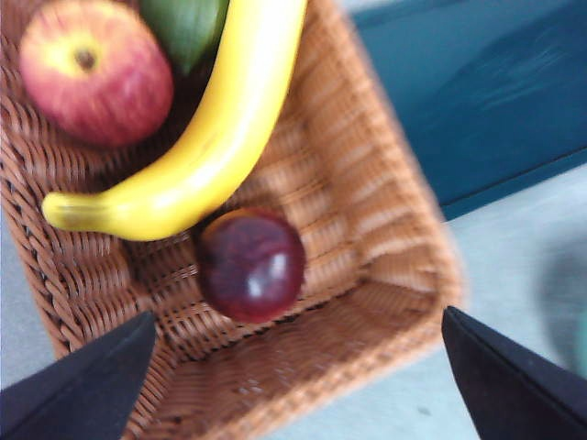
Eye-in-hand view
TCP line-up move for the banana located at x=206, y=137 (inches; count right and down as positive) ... [-2.0, -1.4]
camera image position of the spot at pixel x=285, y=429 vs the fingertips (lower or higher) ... lower
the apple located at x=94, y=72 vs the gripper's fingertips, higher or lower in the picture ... higher
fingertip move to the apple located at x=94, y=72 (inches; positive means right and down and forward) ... [-3.8, -2.6, 3.9]
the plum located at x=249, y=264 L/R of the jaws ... left
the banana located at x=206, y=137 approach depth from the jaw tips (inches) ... 4.6
